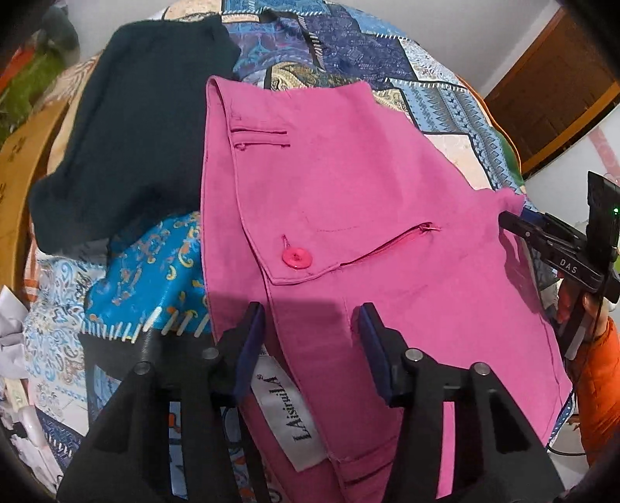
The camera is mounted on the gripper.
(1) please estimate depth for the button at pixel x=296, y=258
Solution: 12.9 cm
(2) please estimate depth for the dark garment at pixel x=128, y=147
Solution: 13.8 cm
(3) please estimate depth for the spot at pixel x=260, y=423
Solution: 7.4 cm
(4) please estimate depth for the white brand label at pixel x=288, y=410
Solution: 7.9 cm
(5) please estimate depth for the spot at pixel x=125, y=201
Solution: 13.1 cm
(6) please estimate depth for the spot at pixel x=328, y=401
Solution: 8.7 cm
